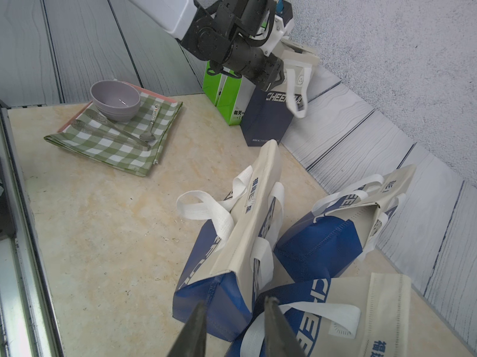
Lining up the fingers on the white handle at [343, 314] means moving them 108 millimetres to the right and 112 millimetres down.
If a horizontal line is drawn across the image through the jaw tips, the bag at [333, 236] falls above it.
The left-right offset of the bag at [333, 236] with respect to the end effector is 165 millimetres to the right.
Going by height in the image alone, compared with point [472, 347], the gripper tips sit higher.
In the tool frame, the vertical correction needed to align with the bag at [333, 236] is 135 millimetres down.
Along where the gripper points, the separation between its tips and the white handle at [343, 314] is 70 millimetres.
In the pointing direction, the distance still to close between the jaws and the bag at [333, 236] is 217 millimetres.
